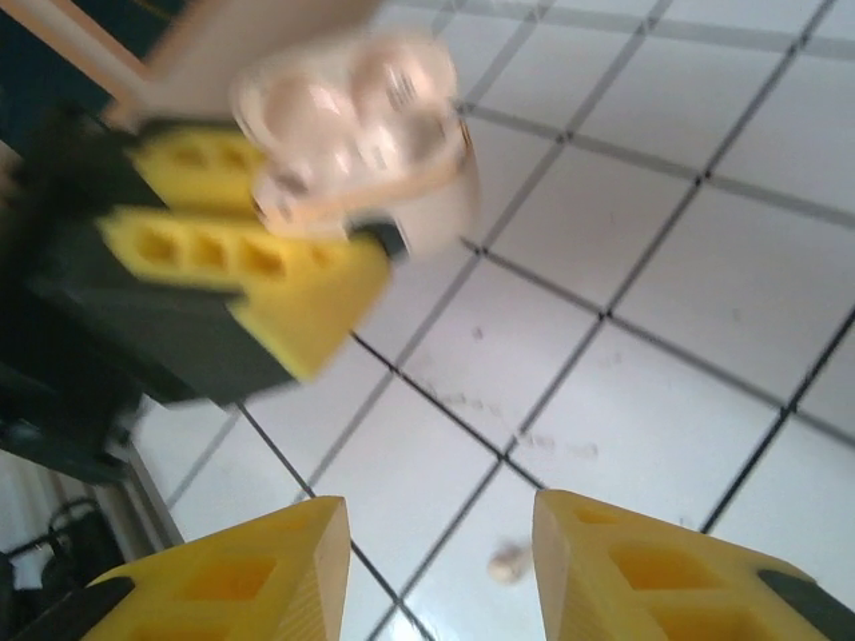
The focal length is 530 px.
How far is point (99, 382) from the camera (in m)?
0.136
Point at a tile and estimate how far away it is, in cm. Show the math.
Position in the image: (641, 428)
Opposite edges: (559, 394), (728, 484)
Size in the image = √((728 − 559)² + (484 − 394)²) = 191 px
Actual size ≈ 9.2 cm
Distance = focal length × actual size / size in the image = 530 × 9.2 / 191 = 25.5 cm
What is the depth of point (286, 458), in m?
0.374
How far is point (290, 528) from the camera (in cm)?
7.7
